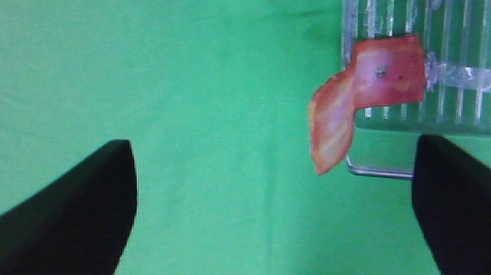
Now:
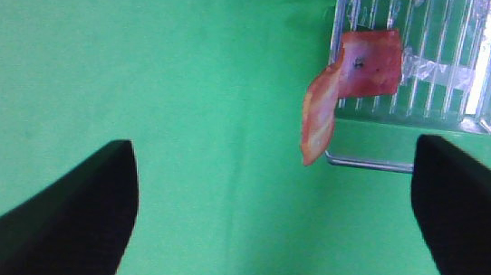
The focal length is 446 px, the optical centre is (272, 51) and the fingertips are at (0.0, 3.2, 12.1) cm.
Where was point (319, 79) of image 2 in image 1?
[324, 87]
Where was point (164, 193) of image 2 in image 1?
[204, 208]
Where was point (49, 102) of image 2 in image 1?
[95, 125]
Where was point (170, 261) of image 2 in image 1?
out of view
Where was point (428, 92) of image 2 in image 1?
[458, 97]
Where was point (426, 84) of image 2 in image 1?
[454, 89]
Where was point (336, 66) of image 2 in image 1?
[345, 74]
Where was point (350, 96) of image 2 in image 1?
[375, 105]
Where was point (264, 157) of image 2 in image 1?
[296, 170]
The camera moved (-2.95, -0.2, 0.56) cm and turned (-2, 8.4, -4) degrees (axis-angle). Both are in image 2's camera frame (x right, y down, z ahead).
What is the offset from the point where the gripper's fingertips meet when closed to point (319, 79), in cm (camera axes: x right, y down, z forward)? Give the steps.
Same point in image 1: (324, 87)
Lens distortion: small
Corrected for the turn = (324, 87) rotated by (2, -8.4, 4) degrees = (256, 72)
Parallax in x = 256 − 319 = -63 px
Pixels from centre = 256 − 272 = -16 px
Depth = (focal length × move right − pixels from centre × move ahead) / parallax = (446 × (-2.95) − (-16) × 0.56) / (-63) = (-1315.7 − (-8.96)) / (-63) = -1306.74 / (-63) = 20.7 cm
Right of the camera = (x − centre x) × depth / focal length = (319 − 272) × 20.7 / 446 = 2.2 cm
Down from the camera = (y − centre y) × depth / focal length = (79 − 51) × 20.7 / 446 = 1.3 cm
Offset = (right, down, depth) − fingertips = (2.2, 1.3, 20.7) − (0.0, 3.2, 12.1) = (2.2, -1.9, 8.6) cm
Between the fingers? no
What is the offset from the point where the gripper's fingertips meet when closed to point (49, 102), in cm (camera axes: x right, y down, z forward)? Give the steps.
Same point in image 1: (95, 125)
Lens distortion: small
Corrected for the turn = (95, 125) rotated by (2, -8.4, 4) degrees = (11, 98)
Parallax in x = 11 − 49 = -38 px
Pixels from centre = 11 − 272 = -261 px
Depth = (focal length × move right − pixels from centre × move ahead) / parallax = (446 × (-2.95) − (-261) × 0.56) / (-38) = (-1315.7 − (-146.16)) / (-38) = -1169.54 / (-38) = 30.8 cm
Right of the camera = (x − centre x) × depth / focal length = (49 − 272) × 30.8 / 446 = -15.4 cm
Down from the camera = (y − centre y) × depth / focal length = (102 − 51) × 30.8 / 446 = 3.5 cm
Offset = (right, down, depth) − fingertips = (-15.4, 3.5, 30.8) − (0.0, 3.2, 12.1) = (-15.4, 0.3, 18.7) cm
Between the fingers? no
